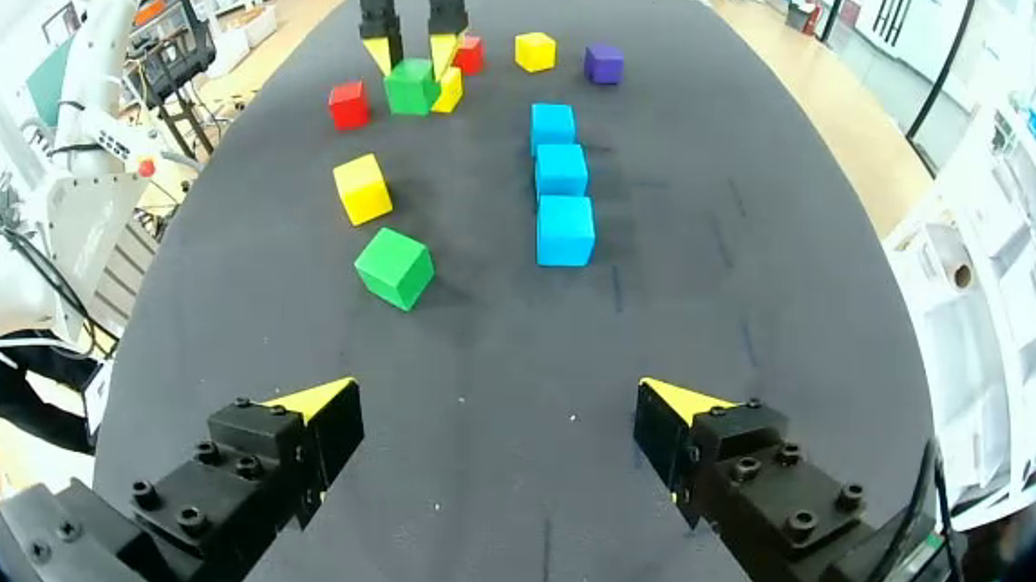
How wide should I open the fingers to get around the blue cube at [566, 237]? 1.2 inches
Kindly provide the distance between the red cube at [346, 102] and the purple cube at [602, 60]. 9.3 inches
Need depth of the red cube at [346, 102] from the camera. 11.3 inches
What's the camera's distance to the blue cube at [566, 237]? 8.2 inches
